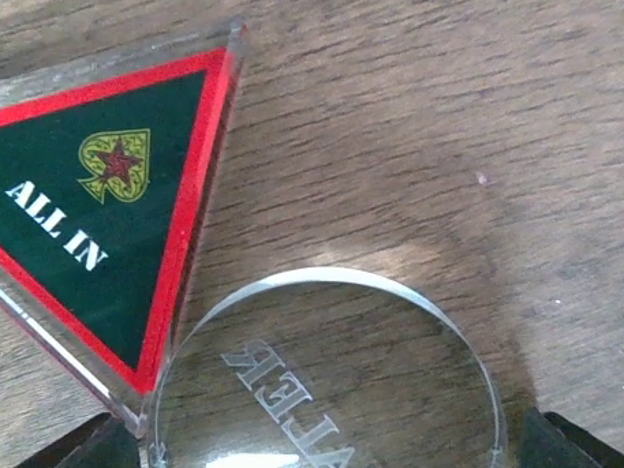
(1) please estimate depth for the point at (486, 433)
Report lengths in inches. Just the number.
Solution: 3.8
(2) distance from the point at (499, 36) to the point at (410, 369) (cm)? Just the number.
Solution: 5.8
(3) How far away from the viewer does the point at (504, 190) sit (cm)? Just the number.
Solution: 9.0
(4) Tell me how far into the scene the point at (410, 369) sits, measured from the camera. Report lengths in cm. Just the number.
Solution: 9.4
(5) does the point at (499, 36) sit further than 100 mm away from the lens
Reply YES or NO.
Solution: NO
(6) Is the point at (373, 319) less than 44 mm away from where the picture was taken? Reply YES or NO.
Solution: NO
